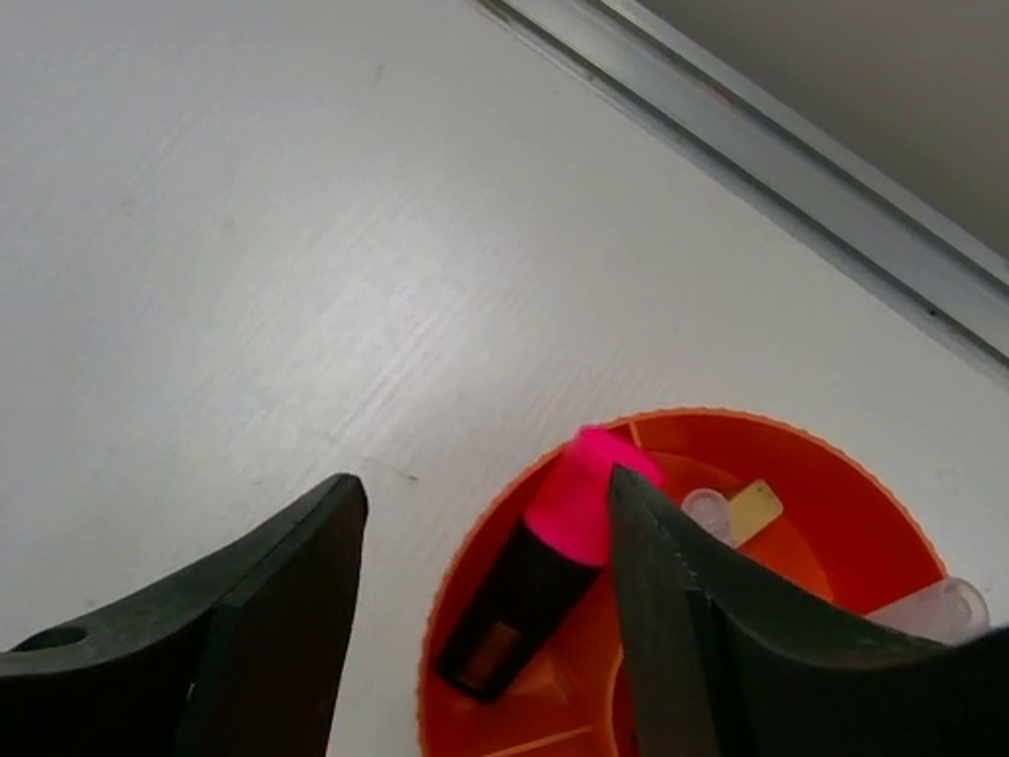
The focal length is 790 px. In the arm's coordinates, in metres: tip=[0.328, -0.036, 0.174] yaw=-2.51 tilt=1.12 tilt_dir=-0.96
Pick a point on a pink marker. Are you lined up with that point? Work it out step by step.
Pink marker: pixel (555, 555)
Where the gripper would land, going straight down: (482, 518)
Error right in the image ≈ 0.020 m
Error up in the image ≈ -0.010 m
Image right, in the arm's axes = (cos(yaw), sin(yaw)) = (cos(-2.51), sin(-2.51)) = (-0.807, -0.590)
Image up, in the arm's axes = (-sin(yaw), cos(yaw)) = (0.590, -0.807)
Move = error right · image right + error up · image up = 0.020 · (-0.807, -0.590) + (-0.010) · (0.590, -0.807) = (-0.022, -0.004) m
Target = tip + move = (0.328, -0.036) + (-0.022, -0.004) = (0.306, -0.040) m
Length of the move = √((-0.022)² + (-0.004)²) = 0.022 m
Lined up (within 0.02 m)? 0.022 ≥ 0.02, so no
